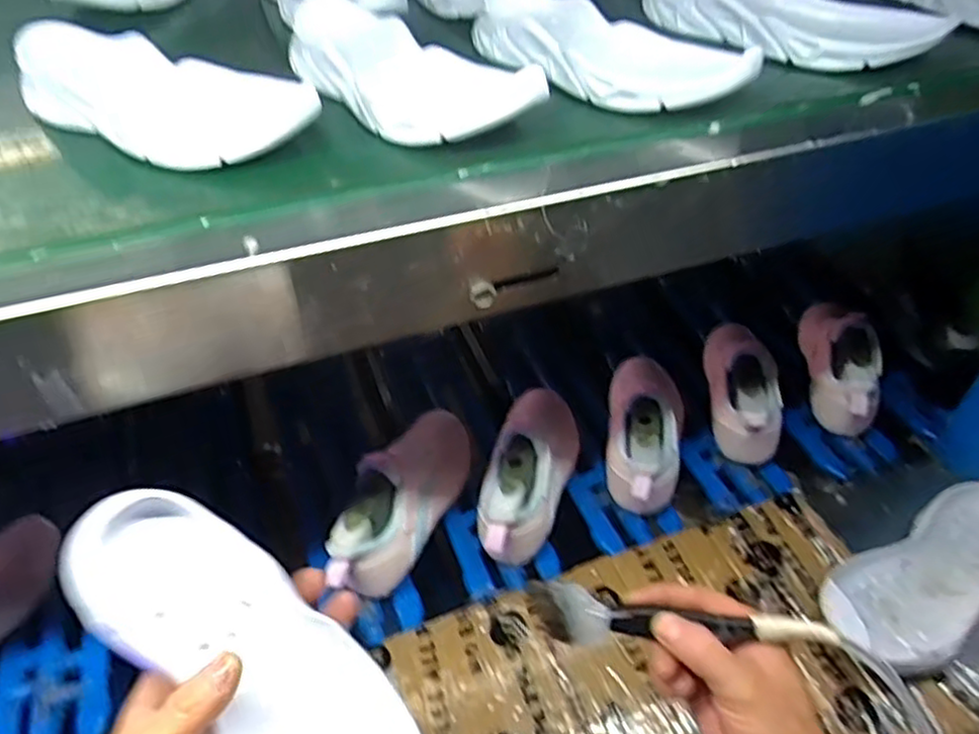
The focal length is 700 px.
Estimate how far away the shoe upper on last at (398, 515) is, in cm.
69.9
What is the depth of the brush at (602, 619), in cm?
42.0
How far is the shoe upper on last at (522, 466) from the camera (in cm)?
72.2
